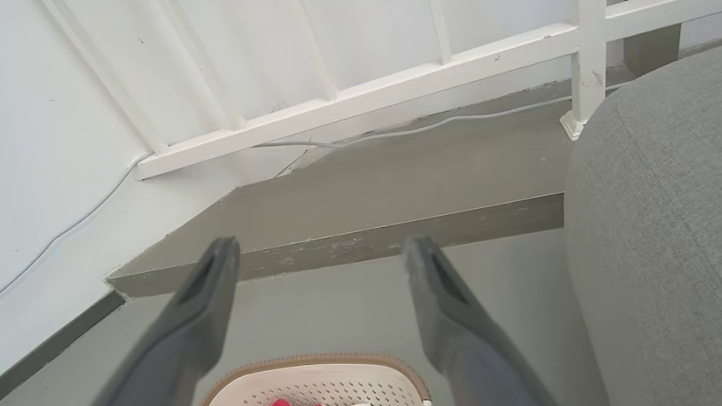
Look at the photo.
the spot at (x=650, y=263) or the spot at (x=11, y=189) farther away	The spot at (x=11, y=189)
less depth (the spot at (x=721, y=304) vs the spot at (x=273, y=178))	The spot at (x=721, y=304)
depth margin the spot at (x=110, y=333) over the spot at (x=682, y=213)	584 mm
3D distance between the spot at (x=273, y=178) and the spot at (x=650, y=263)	827 mm
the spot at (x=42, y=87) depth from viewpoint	716 mm
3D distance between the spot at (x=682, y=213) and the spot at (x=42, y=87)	935 mm
